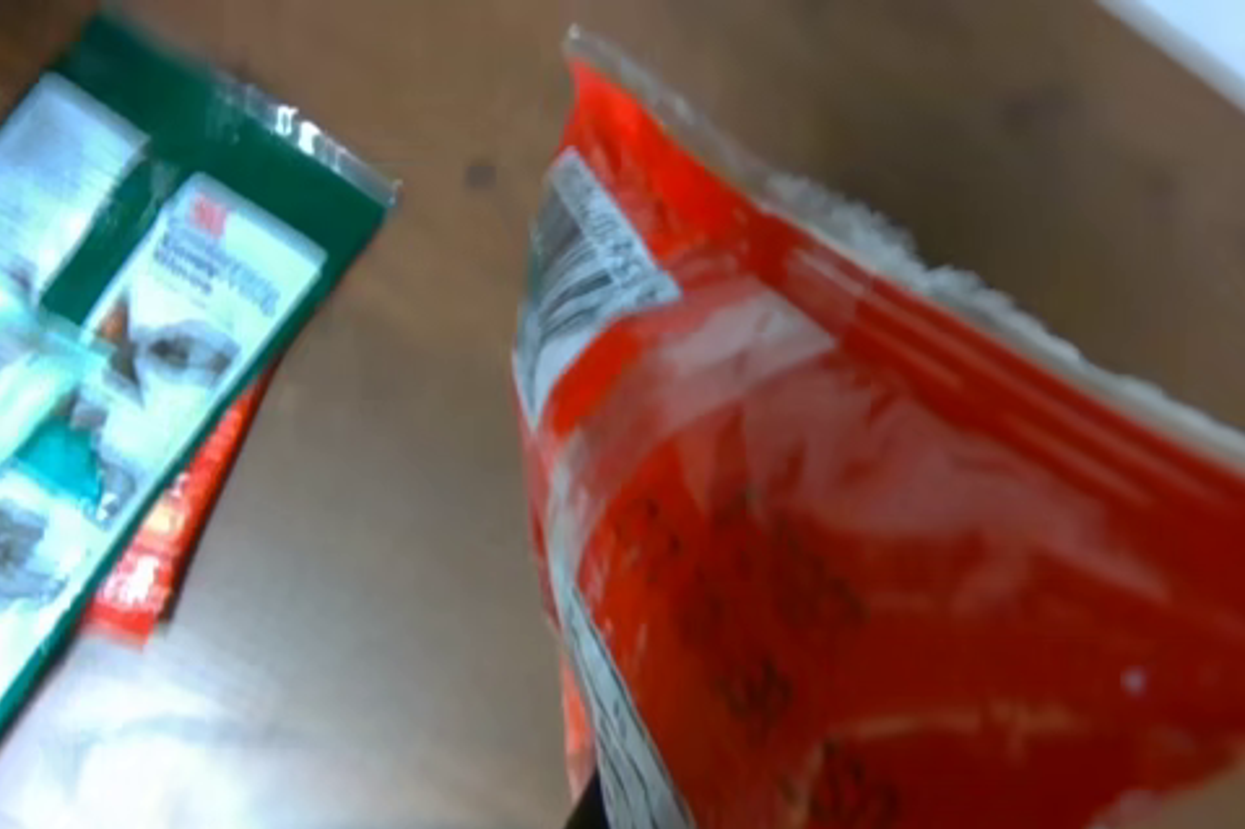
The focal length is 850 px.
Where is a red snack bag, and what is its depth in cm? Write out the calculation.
Position in the image: (128, 609)
Opposite edges: (110, 636), (258, 407)
Apparent size = √((258 − 110)² + (636 − 407)²) = 273 px
Actual size ≈ 10.9 cm
Distance = focal length × actual size ÷ apparent size = 850 × 10.9 ÷ 273 = 33.9 cm
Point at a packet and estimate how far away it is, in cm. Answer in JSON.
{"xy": [159, 206], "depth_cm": 33.8}
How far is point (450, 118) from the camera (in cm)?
38.3
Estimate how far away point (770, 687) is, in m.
0.07
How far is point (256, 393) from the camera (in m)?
0.35
